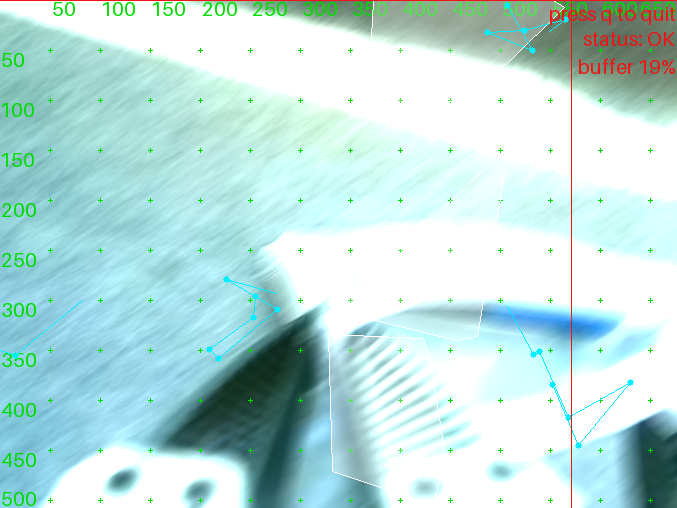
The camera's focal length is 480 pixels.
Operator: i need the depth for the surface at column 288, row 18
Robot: 35.8 cm
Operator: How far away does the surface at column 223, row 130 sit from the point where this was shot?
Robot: 33.1 cm
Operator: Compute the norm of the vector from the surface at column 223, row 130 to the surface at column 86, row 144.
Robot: 9.0 cm
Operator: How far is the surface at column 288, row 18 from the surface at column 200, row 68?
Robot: 7.6 cm
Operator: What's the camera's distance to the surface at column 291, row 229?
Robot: 31.9 cm
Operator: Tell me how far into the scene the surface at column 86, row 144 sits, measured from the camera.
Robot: 32.0 cm
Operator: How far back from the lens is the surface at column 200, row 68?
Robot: 34.1 cm
